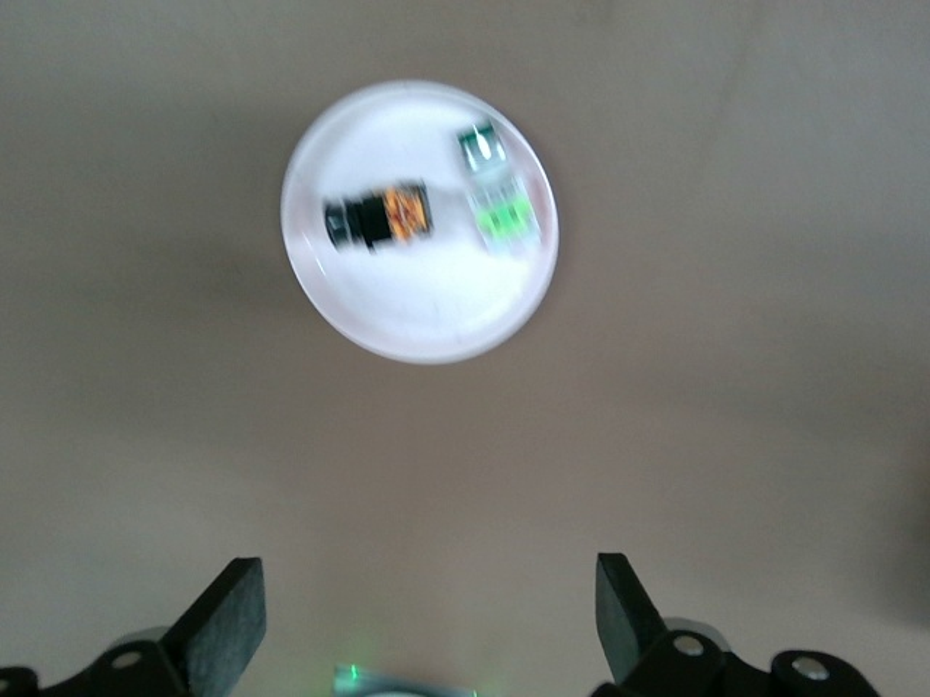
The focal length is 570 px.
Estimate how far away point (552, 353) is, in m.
0.425
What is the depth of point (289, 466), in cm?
48.7
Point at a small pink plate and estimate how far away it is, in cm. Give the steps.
Pixel: (422, 312)
Edges: (420, 82), (420, 363)
Apparent span = 363 - 82 = 281 px
Real span ~ 19.0 cm
Depth = focal length * real span / apparent span = 570 * 19.0 / 281 = 38.5 cm
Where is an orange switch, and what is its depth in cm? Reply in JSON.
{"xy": [381, 221], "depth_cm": 35.7}
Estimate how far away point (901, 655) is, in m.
0.532
